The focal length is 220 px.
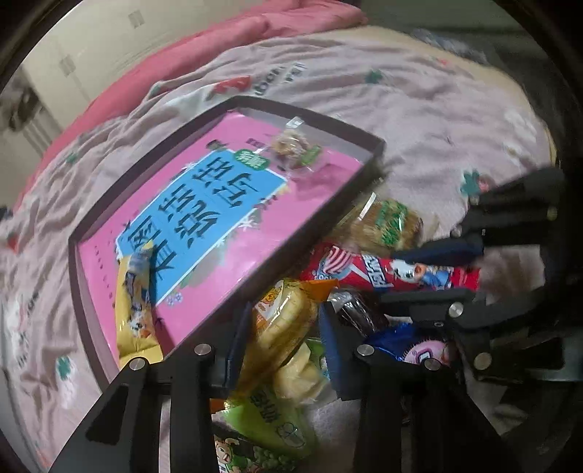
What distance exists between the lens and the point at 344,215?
0.508 feet

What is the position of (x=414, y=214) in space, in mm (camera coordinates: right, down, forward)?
(88, -24, 136)

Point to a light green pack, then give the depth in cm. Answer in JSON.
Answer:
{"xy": [269, 426], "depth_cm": 10.4}

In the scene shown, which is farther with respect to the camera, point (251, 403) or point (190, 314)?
point (190, 314)

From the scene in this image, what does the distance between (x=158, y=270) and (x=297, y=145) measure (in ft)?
0.528

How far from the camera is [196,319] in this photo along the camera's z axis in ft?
0.482

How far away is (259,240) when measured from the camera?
0.169 metres

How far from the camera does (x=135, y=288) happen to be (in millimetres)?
140

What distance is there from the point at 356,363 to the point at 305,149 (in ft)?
0.540

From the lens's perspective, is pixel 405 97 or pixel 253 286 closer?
pixel 253 286

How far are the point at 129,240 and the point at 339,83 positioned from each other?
0.341m

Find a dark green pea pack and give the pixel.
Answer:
(247, 455)

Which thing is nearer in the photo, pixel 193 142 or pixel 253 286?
pixel 253 286

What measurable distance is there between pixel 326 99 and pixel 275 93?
0.075 meters

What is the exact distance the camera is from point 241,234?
0.572 feet

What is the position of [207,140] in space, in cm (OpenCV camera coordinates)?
(-10.2, -14.0, 25.2)

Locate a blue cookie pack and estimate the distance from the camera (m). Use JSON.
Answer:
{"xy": [411, 346], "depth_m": 0.092}

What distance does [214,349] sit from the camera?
7.7 centimetres

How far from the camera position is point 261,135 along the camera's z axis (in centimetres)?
23.5

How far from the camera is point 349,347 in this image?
0.264ft
